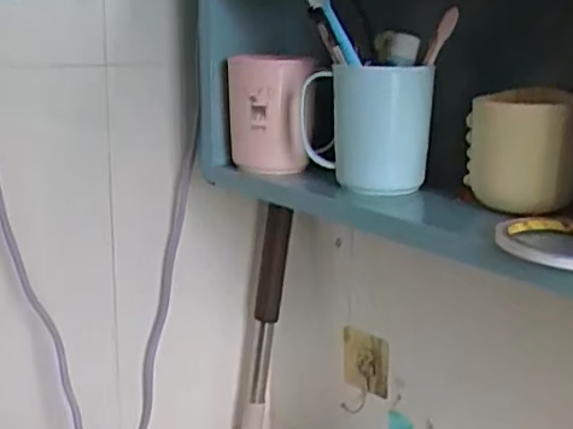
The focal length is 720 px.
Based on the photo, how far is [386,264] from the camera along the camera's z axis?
0.787 meters

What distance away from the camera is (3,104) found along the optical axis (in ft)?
3.073

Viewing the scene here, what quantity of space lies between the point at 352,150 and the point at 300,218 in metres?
0.192

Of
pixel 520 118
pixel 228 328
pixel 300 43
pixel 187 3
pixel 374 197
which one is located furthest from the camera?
pixel 228 328

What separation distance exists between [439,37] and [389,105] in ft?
0.210

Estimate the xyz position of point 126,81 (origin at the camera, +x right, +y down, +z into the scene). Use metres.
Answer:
(-0.172, -0.143, 0.773)

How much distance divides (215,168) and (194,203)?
61 millimetres

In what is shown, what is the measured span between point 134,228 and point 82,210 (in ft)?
0.269

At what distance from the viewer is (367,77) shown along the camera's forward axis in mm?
517

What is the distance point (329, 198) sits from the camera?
0.558 meters

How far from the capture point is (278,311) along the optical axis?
2.648ft

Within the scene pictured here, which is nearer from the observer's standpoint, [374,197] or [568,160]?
[568,160]

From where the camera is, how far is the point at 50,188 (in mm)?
1078

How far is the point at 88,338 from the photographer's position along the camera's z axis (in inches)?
50.61

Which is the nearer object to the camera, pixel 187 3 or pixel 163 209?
pixel 187 3

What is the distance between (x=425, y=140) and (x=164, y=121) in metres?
0.418

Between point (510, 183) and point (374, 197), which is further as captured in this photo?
point (374, 197)

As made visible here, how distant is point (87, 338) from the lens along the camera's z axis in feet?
4.216

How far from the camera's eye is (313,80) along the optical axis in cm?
56.2

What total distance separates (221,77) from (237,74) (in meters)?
0.041

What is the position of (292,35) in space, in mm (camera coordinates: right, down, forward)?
(5, -151, 603)

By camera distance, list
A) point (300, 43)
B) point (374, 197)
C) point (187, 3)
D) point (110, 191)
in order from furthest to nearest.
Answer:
point (110, 191)
point (187, 3)
point (300, 43)
point (374, 197)

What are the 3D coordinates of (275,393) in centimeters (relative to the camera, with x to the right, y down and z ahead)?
(-1.3, 21.3, 85.3)
